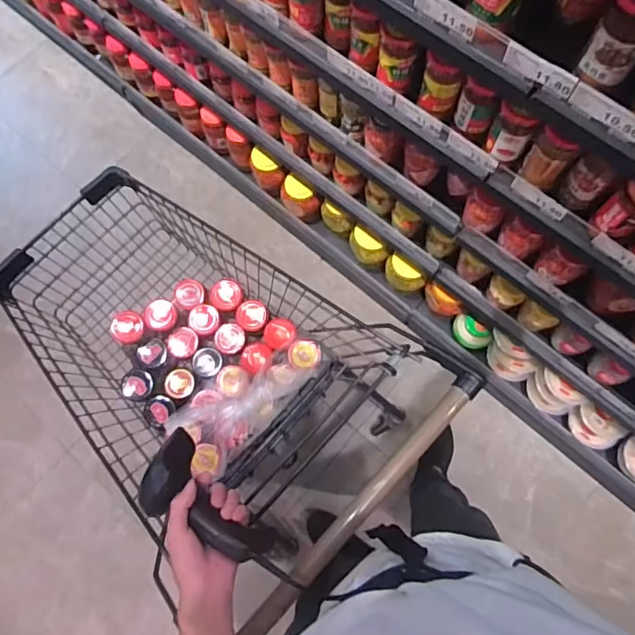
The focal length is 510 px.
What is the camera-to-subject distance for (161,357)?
1.040 meters

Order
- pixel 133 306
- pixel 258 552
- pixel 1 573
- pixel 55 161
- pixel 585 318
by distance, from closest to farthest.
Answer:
pixel 258 552 → pixel 585 318 → pixel 133 306 → pixel 1 573 → pixel 55 161

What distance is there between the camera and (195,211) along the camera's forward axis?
1766 mm

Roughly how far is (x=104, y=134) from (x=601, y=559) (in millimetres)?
1967

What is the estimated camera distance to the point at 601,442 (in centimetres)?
122.2

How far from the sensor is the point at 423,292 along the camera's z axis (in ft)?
4.525

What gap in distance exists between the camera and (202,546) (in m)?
0.505

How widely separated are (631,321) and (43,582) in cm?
148.1

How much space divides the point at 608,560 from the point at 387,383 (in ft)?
2.338

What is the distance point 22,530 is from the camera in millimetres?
1315

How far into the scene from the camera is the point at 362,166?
1.088m

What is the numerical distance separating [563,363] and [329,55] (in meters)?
0.801

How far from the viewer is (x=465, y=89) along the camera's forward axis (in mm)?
742

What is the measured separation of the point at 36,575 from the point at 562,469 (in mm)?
1408

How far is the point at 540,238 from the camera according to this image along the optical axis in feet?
2.885

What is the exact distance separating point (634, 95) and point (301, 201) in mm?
921

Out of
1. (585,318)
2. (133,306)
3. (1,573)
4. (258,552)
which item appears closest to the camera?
(258,552)

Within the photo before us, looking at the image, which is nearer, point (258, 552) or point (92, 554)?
point (258, 552)

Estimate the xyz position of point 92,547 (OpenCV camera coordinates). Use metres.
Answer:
(-0.600, 0.615, 1.355)

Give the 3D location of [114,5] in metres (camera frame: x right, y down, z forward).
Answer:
(-0.546, -0.840, 1.365)

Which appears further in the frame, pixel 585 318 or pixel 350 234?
pixel 350 234

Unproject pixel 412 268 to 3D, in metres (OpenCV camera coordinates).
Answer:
(0.244, -0.127, 1.301)
